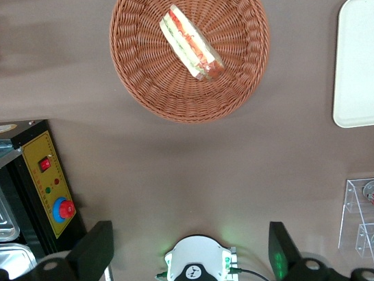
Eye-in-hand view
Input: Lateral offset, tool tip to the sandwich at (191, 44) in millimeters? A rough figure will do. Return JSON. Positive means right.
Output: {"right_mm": -21}
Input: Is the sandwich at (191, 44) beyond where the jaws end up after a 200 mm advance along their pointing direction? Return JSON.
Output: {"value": true}
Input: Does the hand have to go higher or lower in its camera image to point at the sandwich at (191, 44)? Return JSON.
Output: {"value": "up"}
